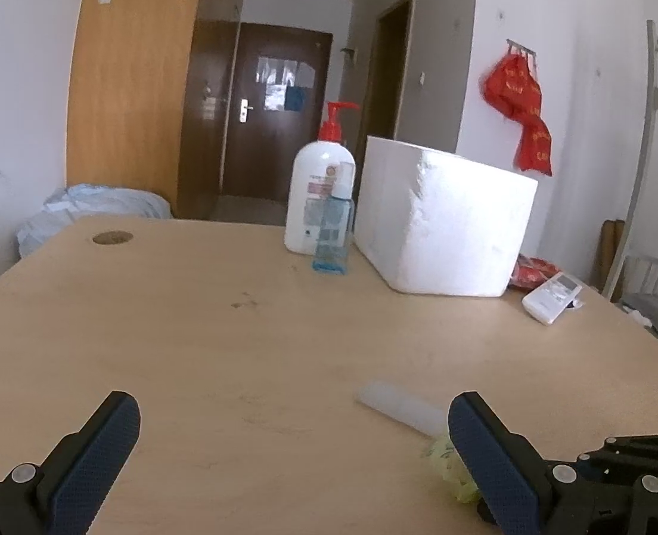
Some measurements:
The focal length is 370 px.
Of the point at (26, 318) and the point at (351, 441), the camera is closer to the point at (351, 441).
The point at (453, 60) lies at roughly 160 cm from the camera.
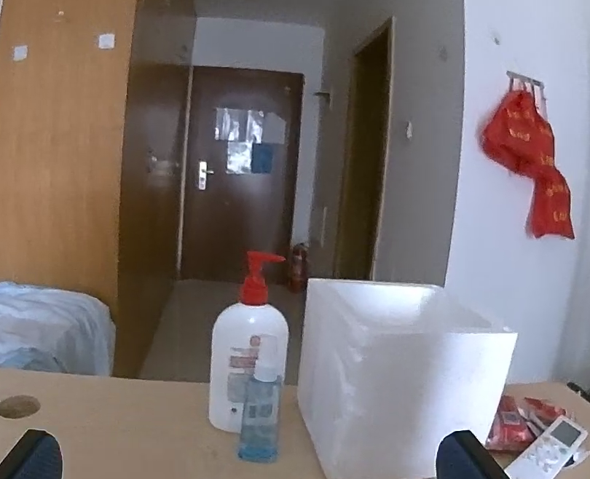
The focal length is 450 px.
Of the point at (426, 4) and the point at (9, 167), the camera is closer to the point at (9, 167).
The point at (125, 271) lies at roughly 175 cm from the camera.
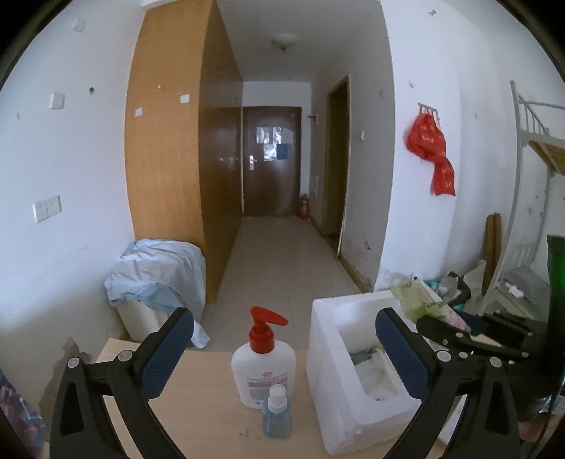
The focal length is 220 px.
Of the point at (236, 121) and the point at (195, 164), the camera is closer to the point at (195, 164).
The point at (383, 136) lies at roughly 129 cm from the camera.
